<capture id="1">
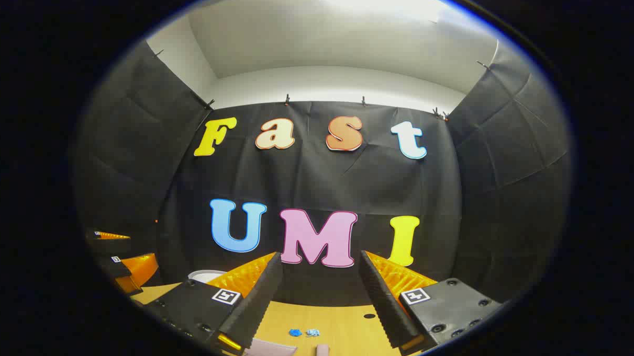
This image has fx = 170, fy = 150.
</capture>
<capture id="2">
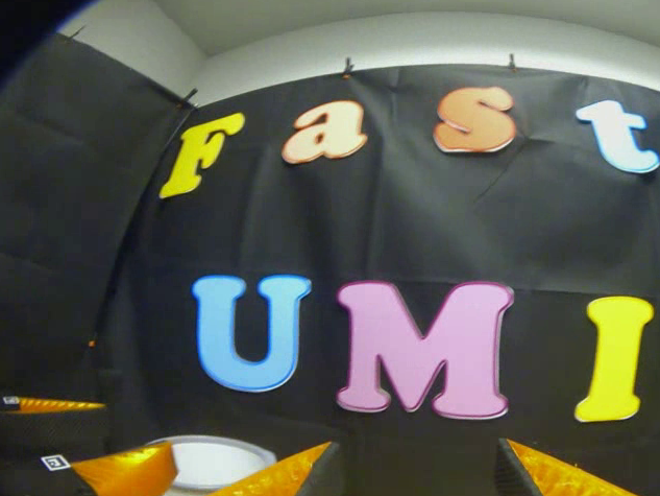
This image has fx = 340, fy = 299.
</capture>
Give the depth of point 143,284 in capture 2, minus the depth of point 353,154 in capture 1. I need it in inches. -7
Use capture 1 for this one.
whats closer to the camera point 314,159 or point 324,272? point 324,272
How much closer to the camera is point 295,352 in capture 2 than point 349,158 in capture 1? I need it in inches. 12
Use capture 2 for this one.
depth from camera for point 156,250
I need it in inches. 22
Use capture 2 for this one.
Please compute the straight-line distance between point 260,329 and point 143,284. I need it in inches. 11
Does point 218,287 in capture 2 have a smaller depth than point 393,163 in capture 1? Yes
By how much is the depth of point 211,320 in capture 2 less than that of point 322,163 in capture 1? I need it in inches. 9
